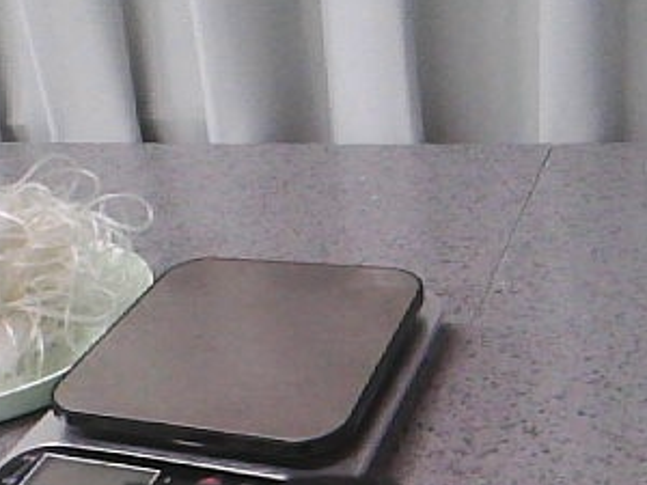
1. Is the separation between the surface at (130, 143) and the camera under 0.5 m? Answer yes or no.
No.
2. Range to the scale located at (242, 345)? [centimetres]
I'd say 46.6 cm.
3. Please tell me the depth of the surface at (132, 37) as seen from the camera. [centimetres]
The depth is 84.0 cm.
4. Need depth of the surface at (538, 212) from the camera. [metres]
Roughly 0.640 m from the viewpoint.
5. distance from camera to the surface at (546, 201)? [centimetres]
Roughly 65.1 cm from the viewpoint.
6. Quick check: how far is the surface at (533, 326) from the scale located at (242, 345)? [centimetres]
I get 14.9 cm.
